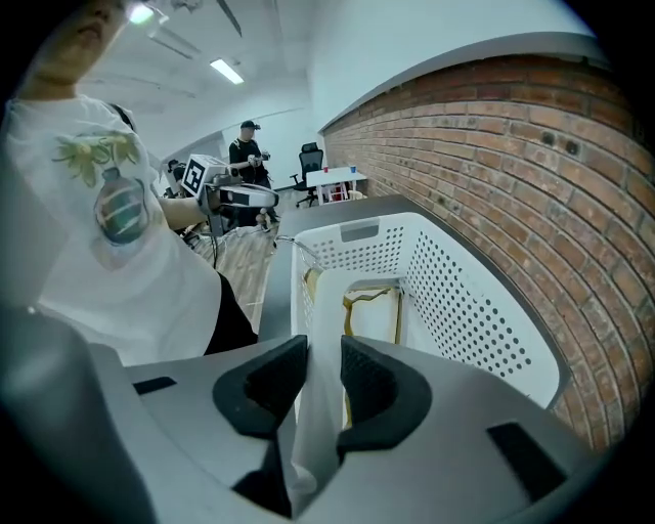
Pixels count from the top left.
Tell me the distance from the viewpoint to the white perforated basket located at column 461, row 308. 0.20 meters
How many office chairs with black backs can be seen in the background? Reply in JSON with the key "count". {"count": 1}
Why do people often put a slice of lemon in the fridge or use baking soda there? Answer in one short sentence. They do it to help reduce unpleasant smells.
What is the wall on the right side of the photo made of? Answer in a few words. Reddish-brown brick
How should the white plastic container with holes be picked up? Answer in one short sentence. Grip it firmly by its rim and keep it level so that nothing inside tips out.
